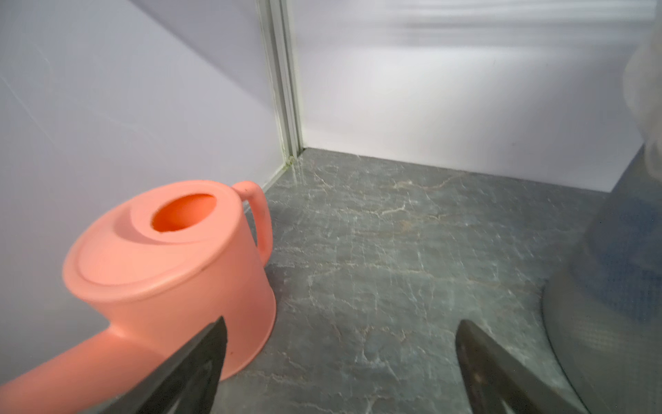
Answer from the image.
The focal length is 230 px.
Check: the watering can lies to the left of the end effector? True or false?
True
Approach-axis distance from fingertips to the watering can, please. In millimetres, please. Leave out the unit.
33
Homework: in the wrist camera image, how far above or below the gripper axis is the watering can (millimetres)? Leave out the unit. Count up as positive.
+6
